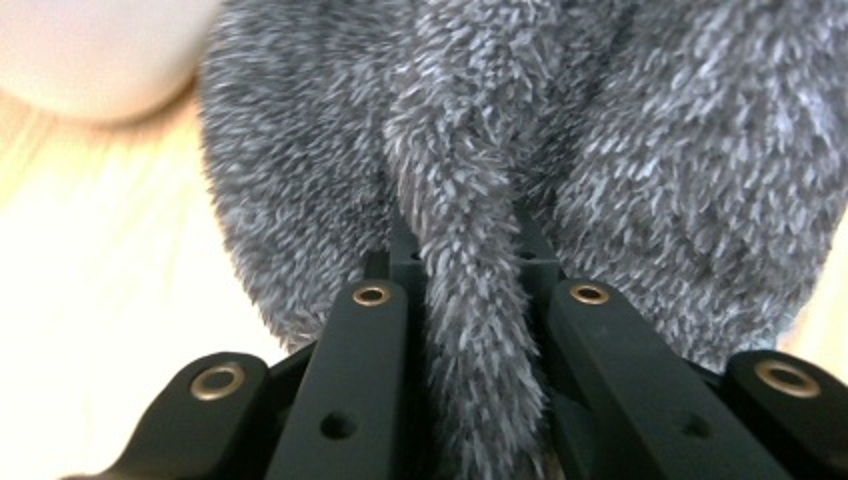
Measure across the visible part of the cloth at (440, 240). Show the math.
Physical size ≈ 13.5 cm
Edge pixels: (227, 240), (829, 240)
Apparent size = 829 − 227 = 602 px
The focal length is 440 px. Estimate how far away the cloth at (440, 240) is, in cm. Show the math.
Depth = focal length × physical size / apparent size = 440 × 13.5 / 602 = 9.9 cm
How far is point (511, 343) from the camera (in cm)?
7.2
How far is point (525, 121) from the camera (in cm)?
10.0
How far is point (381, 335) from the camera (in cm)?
6.6
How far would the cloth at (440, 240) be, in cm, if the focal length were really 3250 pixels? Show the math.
Depth = focal length × physical size / apparent size = 3250 × 13.5 / 602 = 72.9 cm
